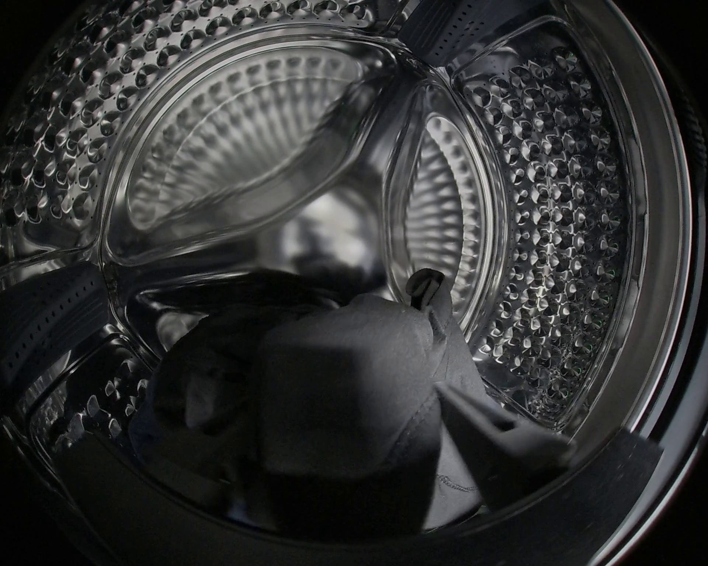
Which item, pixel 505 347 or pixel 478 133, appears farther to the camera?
pixel 505 347

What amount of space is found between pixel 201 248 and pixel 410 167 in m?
0.204

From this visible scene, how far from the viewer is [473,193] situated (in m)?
0.232

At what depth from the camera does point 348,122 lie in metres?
0.137

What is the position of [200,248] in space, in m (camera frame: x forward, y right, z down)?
(0.137, -0.132, -0.029)

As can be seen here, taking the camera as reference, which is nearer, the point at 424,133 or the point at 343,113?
the point at 343,113

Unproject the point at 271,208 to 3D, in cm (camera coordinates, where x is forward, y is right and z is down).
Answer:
(13.6, -6.4, -5.7)

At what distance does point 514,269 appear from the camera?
222 millimetres

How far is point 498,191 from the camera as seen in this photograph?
214 mm

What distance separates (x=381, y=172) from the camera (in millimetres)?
147

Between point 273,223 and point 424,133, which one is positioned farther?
point 424,133

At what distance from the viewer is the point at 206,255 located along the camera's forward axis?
13.9 cm

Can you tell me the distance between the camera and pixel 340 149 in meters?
0.136

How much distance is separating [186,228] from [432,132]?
29.0 cm

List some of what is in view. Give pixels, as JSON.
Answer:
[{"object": "drum", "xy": [561, 220]}]

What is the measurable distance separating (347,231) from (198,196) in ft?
0.449

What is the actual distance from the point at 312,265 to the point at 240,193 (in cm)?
8.5

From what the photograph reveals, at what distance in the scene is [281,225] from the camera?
14.1 cm
